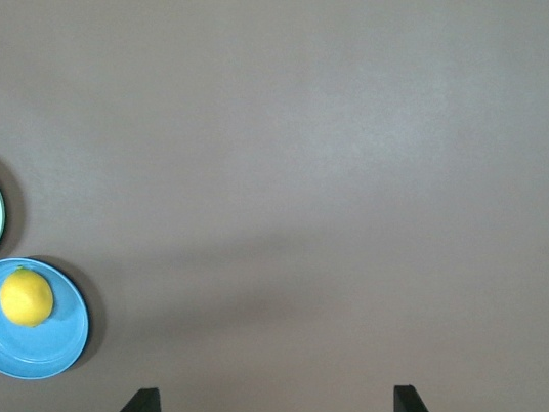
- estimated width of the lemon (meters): 0.080
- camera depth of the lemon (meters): 0.579
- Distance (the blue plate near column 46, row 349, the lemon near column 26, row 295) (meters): 0.115
